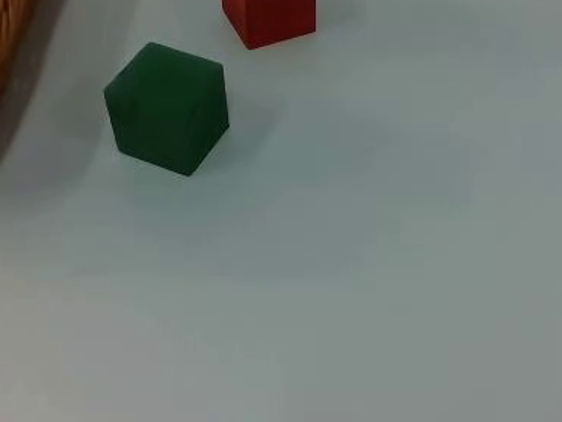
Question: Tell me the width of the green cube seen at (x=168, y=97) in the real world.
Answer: Best guess: 76 millimeters.

